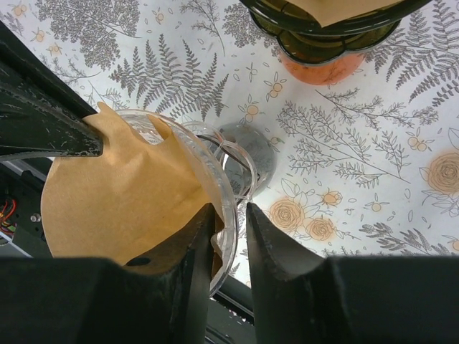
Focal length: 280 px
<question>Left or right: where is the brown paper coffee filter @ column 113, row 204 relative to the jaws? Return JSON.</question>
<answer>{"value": "left"}</answer>
